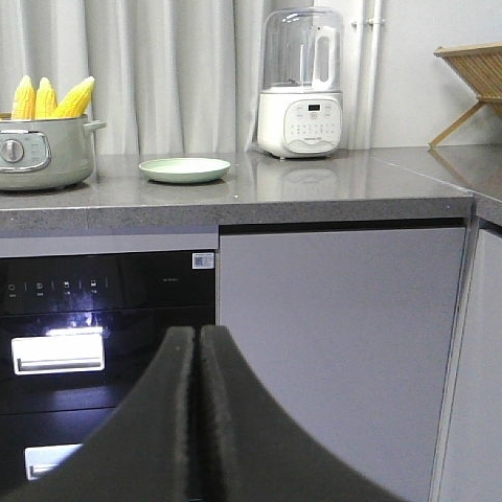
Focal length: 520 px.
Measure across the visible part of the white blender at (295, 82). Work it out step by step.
Real span: about 21.3 cm
Edges: (261, 82), (339, 82)
Span in pixels = 339 - 261 = 78 px
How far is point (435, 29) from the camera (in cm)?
142.4
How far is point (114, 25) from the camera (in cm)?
136.7
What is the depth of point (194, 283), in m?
0.932
